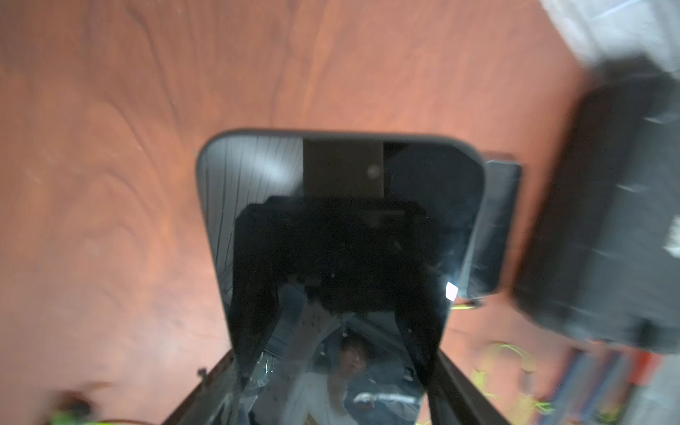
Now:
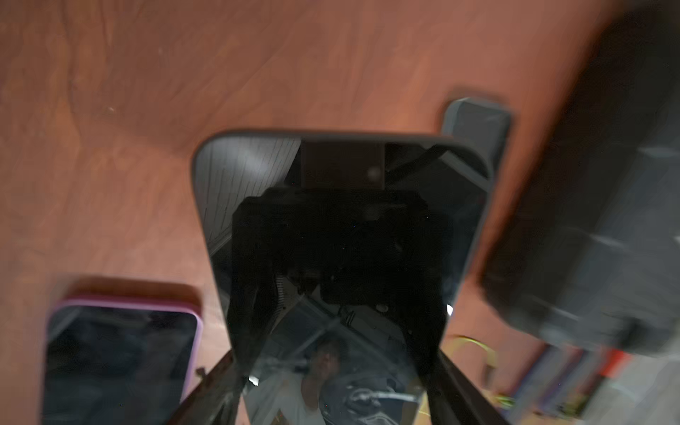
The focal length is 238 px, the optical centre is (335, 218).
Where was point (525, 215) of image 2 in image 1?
[541, 237]
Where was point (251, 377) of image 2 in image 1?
moved
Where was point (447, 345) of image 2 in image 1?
[489, 349]
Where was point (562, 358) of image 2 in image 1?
[594, 361]
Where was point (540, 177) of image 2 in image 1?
[549, 207]
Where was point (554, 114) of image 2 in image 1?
[552, 160]
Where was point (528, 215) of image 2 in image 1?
[544, 237]
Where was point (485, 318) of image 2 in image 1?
[517, 325]
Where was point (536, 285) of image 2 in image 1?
[558, 291]
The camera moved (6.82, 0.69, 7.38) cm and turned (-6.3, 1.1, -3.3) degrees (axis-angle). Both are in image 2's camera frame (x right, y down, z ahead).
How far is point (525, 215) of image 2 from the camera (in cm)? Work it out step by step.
Match in image 1: (541, 237)
Lens distortion: small
Corrected for the turn = (541, 237) rotated by (6.3, -1.1, 3.3) degrees = (531, 222)
Shift in y = 222 - 215 = 7 px, too small to triangulate
Estimated depth ≈ 22.7 cm
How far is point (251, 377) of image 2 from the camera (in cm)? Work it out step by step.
Match in image 1: it moved, so can't triangulate
Estimated depth ≈ 7.6 cm
